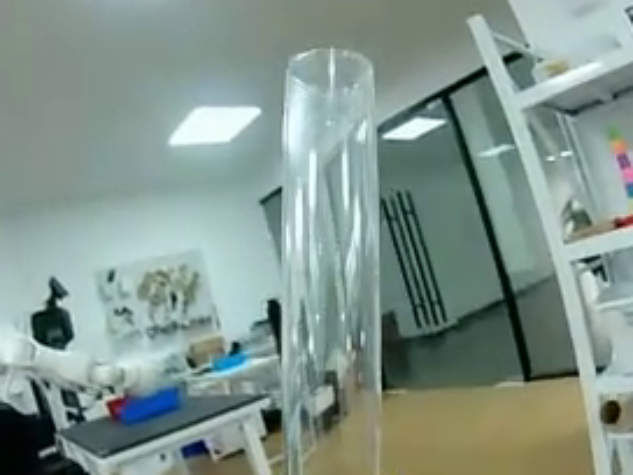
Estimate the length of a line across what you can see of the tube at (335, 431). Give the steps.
Physical size ≈ 1.9 cm
Edges: (285, 431), (378, 431)
Size in pixels = 378 − 285 = 93 px
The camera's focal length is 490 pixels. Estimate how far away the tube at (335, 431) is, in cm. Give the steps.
Depth = focal length × physical size ÷ size in pixels = 490 × 1.9 ÷ 93 = 10.0 cm
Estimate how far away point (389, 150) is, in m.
3.930
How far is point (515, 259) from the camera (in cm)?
335.3
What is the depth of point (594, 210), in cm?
163.0
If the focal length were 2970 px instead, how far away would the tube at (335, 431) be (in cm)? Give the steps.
Depth = focal length × physical size ÷ size in pixels = 2970 × 1.9 ÷ 93 = 60.7 cm
